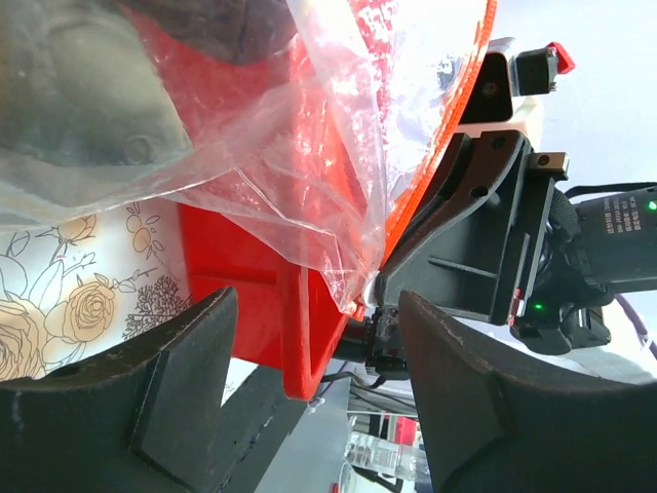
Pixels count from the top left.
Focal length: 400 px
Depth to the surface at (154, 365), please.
7.9 centimetres.

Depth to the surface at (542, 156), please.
21.0 centimetres.

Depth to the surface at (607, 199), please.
24.9 centimetres.

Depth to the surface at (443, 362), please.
9.4 centimetres.

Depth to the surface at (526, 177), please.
21.5 centimetres.

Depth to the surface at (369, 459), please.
85.1 centimetres.

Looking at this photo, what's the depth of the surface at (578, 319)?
30.2 centimetres.

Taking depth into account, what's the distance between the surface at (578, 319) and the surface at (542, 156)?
15.8 centimetres.

